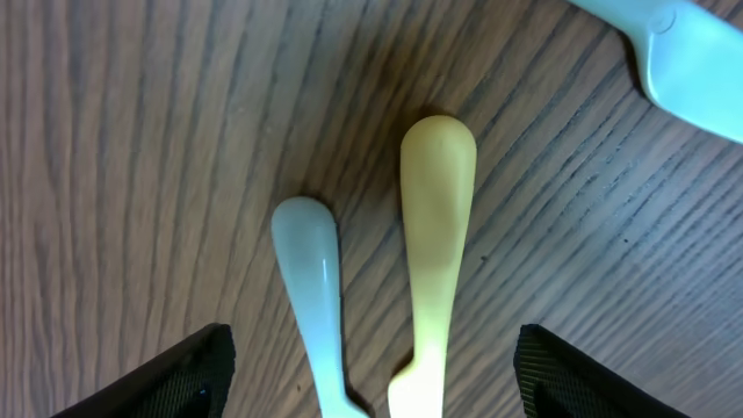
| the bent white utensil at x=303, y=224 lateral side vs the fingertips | Left. |
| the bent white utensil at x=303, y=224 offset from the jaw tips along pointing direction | 40 millimetres. |
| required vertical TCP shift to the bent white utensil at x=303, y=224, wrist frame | Up: 13 millimetres. |
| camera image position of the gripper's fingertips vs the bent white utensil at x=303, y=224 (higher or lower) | Lower. |
